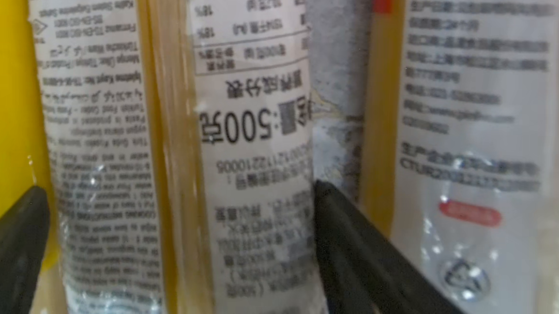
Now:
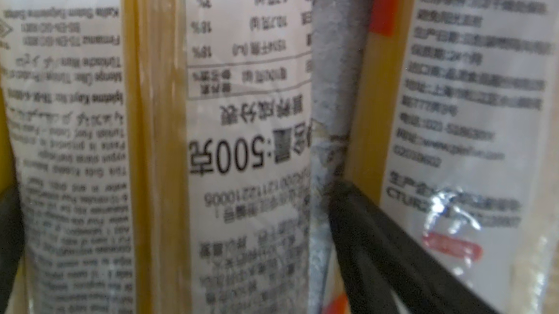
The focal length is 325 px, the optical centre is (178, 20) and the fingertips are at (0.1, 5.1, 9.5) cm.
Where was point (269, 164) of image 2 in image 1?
[277, 136]
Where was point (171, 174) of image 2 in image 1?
[185, 143]
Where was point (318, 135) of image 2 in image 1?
[333, 116]
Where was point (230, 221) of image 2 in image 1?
[242, 188]
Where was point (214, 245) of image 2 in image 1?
[228, 210]
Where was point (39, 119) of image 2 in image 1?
[71, 100]
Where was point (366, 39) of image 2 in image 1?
[371, 21]
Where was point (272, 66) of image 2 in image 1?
[271, 43]
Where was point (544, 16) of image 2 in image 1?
out of view
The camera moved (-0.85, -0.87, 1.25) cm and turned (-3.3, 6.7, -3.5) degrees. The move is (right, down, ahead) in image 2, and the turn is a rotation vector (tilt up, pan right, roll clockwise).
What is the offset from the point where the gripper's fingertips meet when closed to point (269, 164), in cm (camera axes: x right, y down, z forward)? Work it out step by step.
In image 1: (277, 136)
Lens distortion: small
With the camera's turn undone = (277, 136) rotated by (3.3, -6.7, 3.5) degrees = (229, 117)
Shift in y = 117 − 164 = -47 px
Pixels from centre = 117 − 20 = 97 px
Depth = (focal length × move down − pixels from centre × move ahead) / shift = (325 × (-0.87) − 97 × 1.25) / (-47) = (-282.75 − 121.25) / (-47) = -404 / (-47) = 8.6 cm
Right of the camera ≈ 2.4 cm
Down from the camera ≈ 3.6 cm
From the fingertips = (right, down, depth) − fingertips = (2.4, 3.6, 8.6) − (0.1, 5.1, 9.5) = (2.3, -1.5, -0.9) cm
Between the fingers? maybe
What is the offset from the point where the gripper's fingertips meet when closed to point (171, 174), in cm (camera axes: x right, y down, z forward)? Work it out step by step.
In image 1: (185, 143)
Lens distortion: small
With the camera's turn undone = (185, 143) rotated by (3.3, -6.7, 3.5) degrees = (140, 122)
Shift in y = 122 − 174 = -52 px
Pixels from centre = 122 − 20 = 102 px
Depth = (focal length × move down − pixels from centre × move ahead) / shift = (325 × (-0.87) − 102 × 1.25) / (-52) = (-282.75 − 127.5) / (-52) = -410.25 / (-52) = 7.9 cm
Right of the camera ≈ -0.2 cm
Down from the camera ≈ 3.5 cm
From the fingertips = (right, down, depth) − fingertips = (-0.2, 3.5, 7.9) − (0.1, 5.1, 9.5) = (-0.3, -1.6, -1.6) cm
Between the fingers? no
